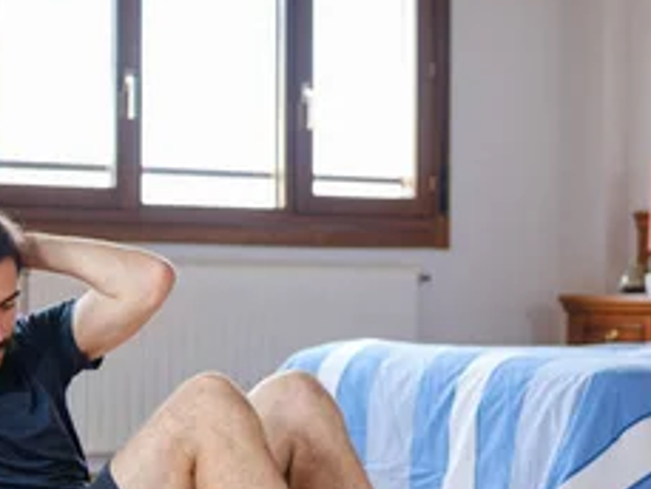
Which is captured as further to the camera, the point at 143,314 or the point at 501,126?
the point at 501,126

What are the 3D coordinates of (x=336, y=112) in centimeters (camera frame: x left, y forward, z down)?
(-4, 625, -47)

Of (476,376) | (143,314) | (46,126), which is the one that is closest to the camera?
(143,314)

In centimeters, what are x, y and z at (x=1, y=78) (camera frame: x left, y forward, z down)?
(102, 556, -52)

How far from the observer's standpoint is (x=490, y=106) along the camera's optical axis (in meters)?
6.57

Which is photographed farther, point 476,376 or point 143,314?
point 476,376

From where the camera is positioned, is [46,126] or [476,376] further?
[46,126]

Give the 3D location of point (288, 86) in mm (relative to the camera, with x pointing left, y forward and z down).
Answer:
(128, 6104, -547)

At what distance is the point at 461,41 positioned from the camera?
6495mm

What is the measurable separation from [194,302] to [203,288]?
2.2 inches

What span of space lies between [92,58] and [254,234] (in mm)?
805

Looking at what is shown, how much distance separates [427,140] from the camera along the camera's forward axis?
639 centimetres

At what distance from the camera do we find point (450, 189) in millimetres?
6465

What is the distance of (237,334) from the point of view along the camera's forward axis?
19.0 ft

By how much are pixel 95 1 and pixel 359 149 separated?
1131 millimetres

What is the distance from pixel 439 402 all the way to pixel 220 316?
5.68 ft

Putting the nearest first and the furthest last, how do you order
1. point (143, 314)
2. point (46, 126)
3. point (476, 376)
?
point (143, 314)
point (476, 376)
point (46, 126)

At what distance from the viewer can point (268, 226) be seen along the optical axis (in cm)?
601

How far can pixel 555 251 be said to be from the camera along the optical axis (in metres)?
6.74

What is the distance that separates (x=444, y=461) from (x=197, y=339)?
5.78 feet

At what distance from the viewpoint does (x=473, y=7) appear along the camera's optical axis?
21.4 ft

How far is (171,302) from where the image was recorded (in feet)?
18.5

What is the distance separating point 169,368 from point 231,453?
10.9ft
